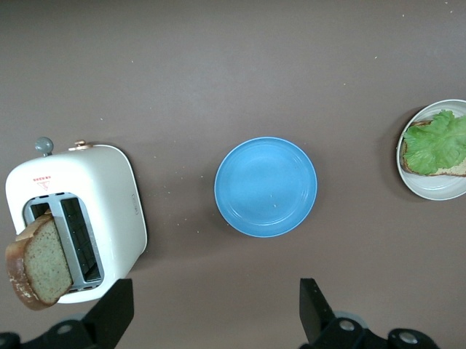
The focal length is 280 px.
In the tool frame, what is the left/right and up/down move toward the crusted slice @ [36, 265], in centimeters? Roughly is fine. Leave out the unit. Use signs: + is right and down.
-24, 6
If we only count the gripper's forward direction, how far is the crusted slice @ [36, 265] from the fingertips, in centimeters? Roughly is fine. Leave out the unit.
18
